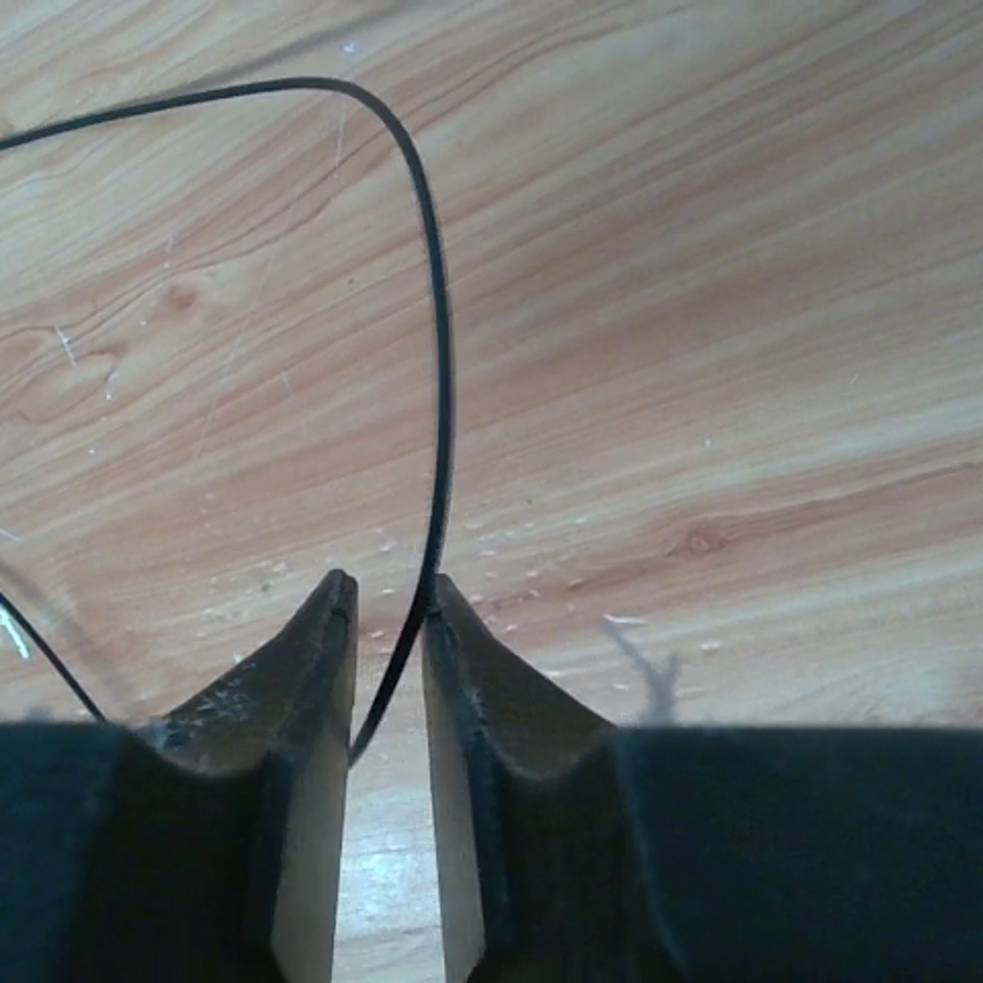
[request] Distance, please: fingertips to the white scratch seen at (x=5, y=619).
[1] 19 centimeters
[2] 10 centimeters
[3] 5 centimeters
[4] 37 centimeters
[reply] [1] 19 centimeters
